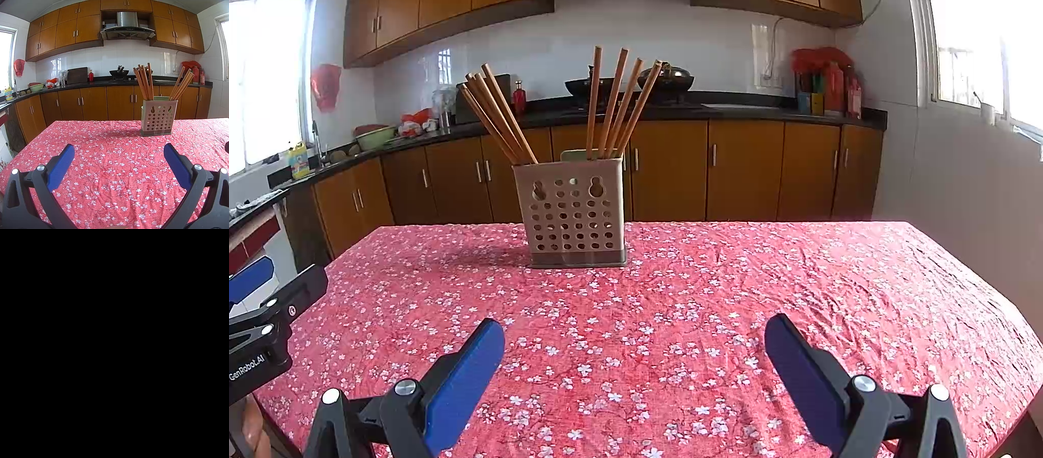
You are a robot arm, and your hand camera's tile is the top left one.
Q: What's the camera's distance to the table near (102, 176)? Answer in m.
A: Looks like 0.235 m.
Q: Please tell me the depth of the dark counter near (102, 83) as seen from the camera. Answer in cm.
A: Approximately 154.6 cm.
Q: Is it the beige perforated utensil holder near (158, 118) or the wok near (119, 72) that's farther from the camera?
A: The wok is more distant.
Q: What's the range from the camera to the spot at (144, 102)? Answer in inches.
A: It's roughly 14.0 in from the lens.
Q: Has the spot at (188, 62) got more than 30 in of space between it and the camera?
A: yes
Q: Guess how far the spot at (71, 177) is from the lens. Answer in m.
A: Its depth is about 0.224 m.
